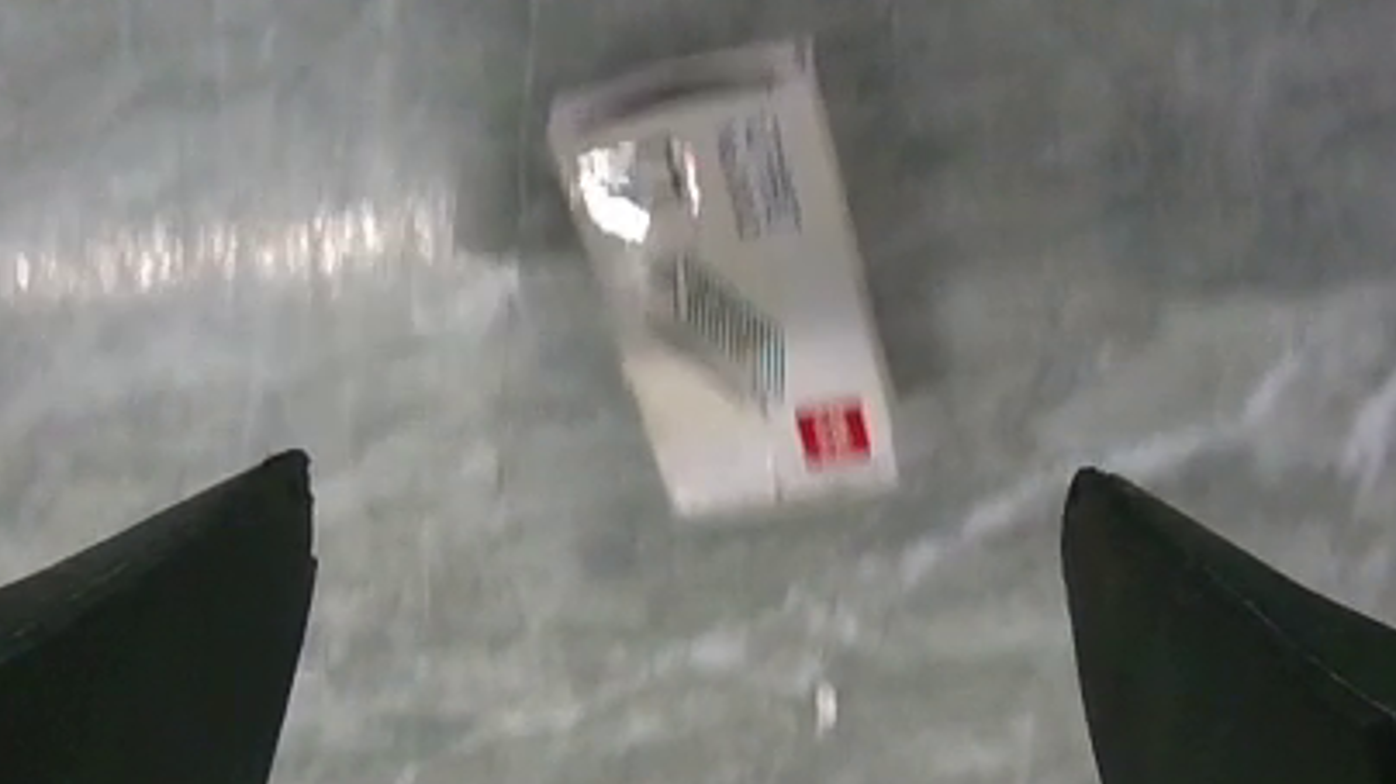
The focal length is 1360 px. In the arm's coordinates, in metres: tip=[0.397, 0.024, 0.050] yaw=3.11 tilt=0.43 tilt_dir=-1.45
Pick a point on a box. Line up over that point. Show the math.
Box: at (699, 181)
Going straight down, the gripper lands at: (701, 398)
Error right in the image ≈ 0.000 m
Error up in the image ≈ 0.029 m
Image right, in the arm's axes = (cos(yaw), sin(yaw)) = (cos(3.11), sin(3.11)) = (-1.000, 0.032)
Image up, in the arm's axes = (-sin(yaw), cos(yaw)) = (-0.032, -1.000)
Move = error right × image right + error up × image up = 0.000 × (-1.000, 0.032) + 0.029 × (-0.032, -1.000) = (-0.001, -0.029) m
New position = tip + move = (0.397, 0.024) + (-0.001, -0.029) = (0.396, -0.005) m
Distance to move = √((-0.001)² + (-0.029)²) = 0.029 m
Lined up before the move (within 0.02 m)? 0.029 ≥ 0.02, so no
